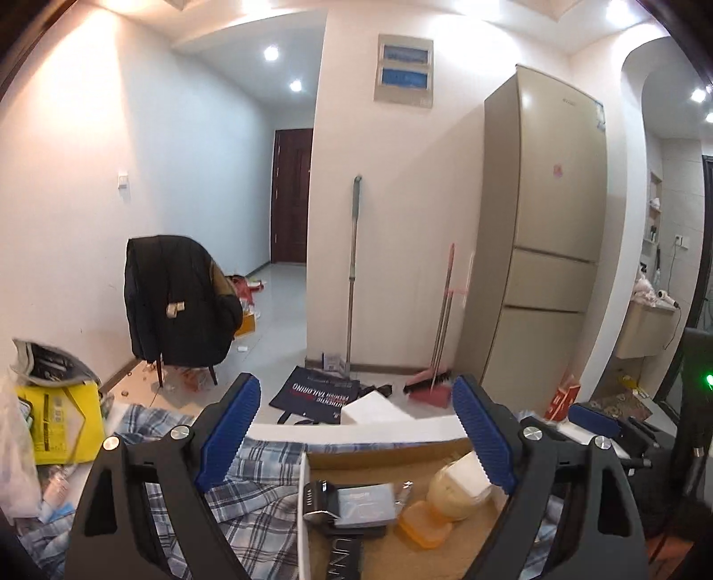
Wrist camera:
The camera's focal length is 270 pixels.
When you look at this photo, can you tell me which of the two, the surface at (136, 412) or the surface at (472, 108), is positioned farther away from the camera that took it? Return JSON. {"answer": "surface at (472, 108)"}
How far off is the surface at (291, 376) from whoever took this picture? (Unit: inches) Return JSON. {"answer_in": 64.3}
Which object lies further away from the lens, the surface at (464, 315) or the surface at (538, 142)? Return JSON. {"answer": "surface at (464, 315)"}
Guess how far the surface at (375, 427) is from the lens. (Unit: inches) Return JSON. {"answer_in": 15.8}
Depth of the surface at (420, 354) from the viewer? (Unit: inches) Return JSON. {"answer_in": 66.2}
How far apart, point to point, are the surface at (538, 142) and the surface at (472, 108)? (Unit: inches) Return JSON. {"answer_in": 23.3}
